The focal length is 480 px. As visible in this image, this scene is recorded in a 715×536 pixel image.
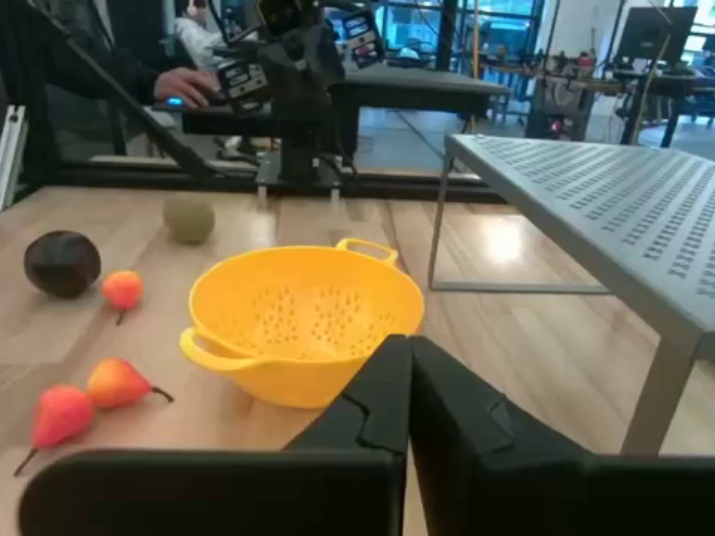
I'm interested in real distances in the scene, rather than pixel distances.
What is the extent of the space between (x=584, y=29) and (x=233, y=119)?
446.0cm

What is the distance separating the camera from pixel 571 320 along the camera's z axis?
0.450 metres

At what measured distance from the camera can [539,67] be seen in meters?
4.569

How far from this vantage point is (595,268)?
0.668 ft

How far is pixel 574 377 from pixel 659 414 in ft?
0.706

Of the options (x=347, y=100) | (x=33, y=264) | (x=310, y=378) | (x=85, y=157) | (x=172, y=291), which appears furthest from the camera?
(x=347, y=100)

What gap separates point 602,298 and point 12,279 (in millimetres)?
579

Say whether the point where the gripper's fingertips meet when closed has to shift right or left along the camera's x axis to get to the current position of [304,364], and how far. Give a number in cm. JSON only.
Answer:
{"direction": "left", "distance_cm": 4.1}

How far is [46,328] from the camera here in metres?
0.386

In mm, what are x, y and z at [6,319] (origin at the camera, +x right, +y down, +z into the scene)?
(-283, 42, 393)

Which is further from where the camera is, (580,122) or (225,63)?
(580,122)

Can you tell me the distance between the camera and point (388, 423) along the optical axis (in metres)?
0.065

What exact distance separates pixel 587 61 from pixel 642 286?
5.083 m

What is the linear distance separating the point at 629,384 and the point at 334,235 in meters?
0.361

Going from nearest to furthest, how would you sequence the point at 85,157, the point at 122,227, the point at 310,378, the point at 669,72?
the point at 310,378, the point at 122,227, the point at 85,157, the point at 669,72

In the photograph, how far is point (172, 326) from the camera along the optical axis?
0.399 meters

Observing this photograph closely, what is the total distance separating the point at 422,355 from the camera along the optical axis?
9.6 cm

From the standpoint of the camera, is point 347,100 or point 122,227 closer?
point 122,227

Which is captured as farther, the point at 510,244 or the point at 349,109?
the point at 349,109

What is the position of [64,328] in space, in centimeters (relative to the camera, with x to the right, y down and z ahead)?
(-23.3, 4.8, 38.7)

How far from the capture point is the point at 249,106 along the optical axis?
1.815 feet

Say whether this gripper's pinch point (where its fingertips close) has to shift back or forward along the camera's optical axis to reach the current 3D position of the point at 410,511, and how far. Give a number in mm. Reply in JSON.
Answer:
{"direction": "forward", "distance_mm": 147}

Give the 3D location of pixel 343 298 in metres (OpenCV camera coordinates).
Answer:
(-0.011, 0.024, 0.381)

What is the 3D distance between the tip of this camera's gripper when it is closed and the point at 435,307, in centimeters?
35.4

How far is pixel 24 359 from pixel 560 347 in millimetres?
419

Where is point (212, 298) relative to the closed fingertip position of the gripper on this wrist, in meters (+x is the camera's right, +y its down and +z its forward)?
(-0.110, 0.001, 0.217)

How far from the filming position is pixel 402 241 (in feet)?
1.961
